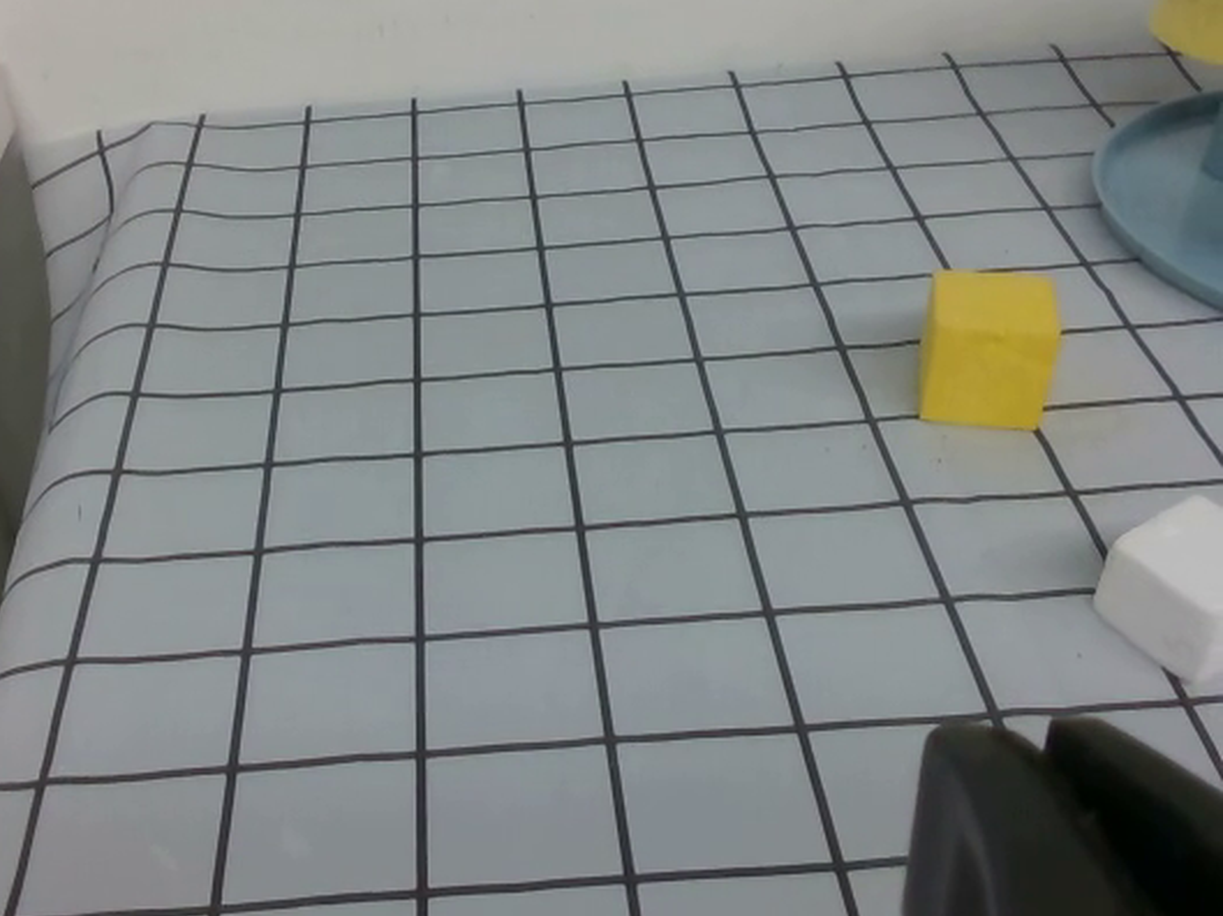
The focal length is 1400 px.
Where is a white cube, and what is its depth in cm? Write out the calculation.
Location: (1159, 593)
Endpoints: (1158, 514), (1158, 662)
Apparent size = 662 - 514 = 148 px
Physical size ≈ 4.1 cm
Depth = focal length * physical size / apparent size = 1400 * 4.1 / 148 = 38.8 cm
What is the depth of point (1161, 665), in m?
0.39
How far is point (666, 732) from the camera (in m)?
0.39
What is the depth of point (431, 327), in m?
0.55
